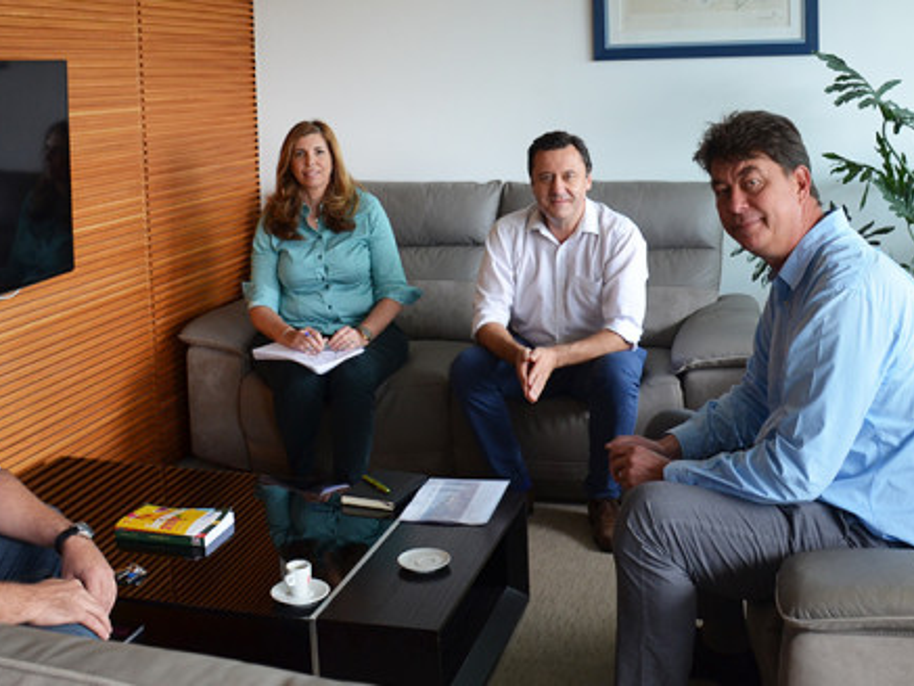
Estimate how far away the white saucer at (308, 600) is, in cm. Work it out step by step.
Endpoints: (270, 595), (331, 591)
Real size ≈ 11.5 cm
Apparent size = √((331 - 270)² + (595 - 591)²) = 61 px
Focal length ≈ 1320 px
Depth = focal length × real size / apparent size = 1320 × 11.5 / 61 = 248.9 cm
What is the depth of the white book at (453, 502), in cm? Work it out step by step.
Endpoints: (397, 519), (509, 481)
Real size ≈ 26.2 cm
Apparent size = √((509 - 397)² + (519 - 481)²) = 118 px
Depth = focal length × real size / apparent size = 1320 × 26.2 / 118 = 293.1 cm
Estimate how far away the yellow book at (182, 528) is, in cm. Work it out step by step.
Endpoints: (116, 522), (231, 529)
Real size ≈ 24.4 cm
Apparent size = √((231 - 116)² + (529 - 522)²) = 115 px
Depth = focal length × real size / apparent size = 1320 × 24.4 / 115 = 280.1 cm
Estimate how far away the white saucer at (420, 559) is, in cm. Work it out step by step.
Endpoints: (396, 561), (451, 561)
Real size ≈ 10.9 cm
Apparent size = 451 - 396 = 55 px
Depth = focal length × real size / apparent size = 1320 × 10.9 / 55 = 261.6 cm
